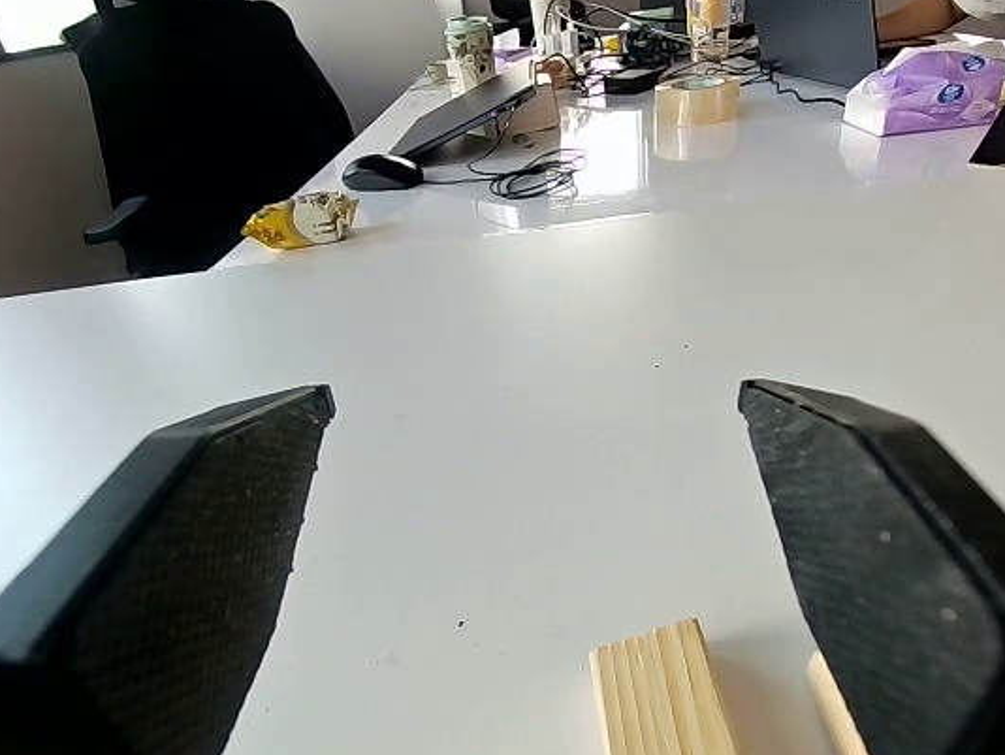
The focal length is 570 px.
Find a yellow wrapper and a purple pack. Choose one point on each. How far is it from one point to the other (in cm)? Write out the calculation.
Yellow wrapper: pixel (303, 221), depth ≈ 53.4 cm
Purple pack: pixel (940, 87), depth ≈ 55.3 cm
Gap in the image plane ≈ 62.5 cm
Depth gap = 55.3 - 53.4 = 1.9 cm
Total distance = √(gap in the image plane² + depth gap²) = √(62.5² + 1.9²) = 62.5 cm
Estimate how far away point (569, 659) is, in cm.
19.0
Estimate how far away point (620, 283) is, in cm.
40.6
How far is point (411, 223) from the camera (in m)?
0.576
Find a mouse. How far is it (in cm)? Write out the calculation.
Location: (375, 172)
Edges: (343, 173), (422, 173)
Span in pixels = 422 - 343 = 79 px
Actual span ≈ 9.6 cm
Distance from the camera = focal length · actual span / span in pixels = 570 · 9.6 / 79 = 69.3 cm
